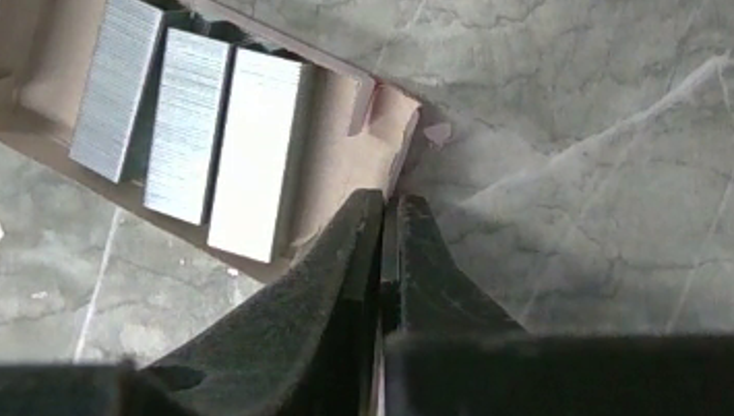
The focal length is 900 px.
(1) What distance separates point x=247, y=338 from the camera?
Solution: Approximately 90 millimeters.
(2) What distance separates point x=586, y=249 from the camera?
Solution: Approximately 145 millimeters.
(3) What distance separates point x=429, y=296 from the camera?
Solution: Approximately 98 millimeters.
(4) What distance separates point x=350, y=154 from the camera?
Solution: Approximately 155 millimeters.
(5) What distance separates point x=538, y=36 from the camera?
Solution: Approximately 139 millimeters.
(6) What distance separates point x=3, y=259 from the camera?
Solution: Approximately 188 millimeters.
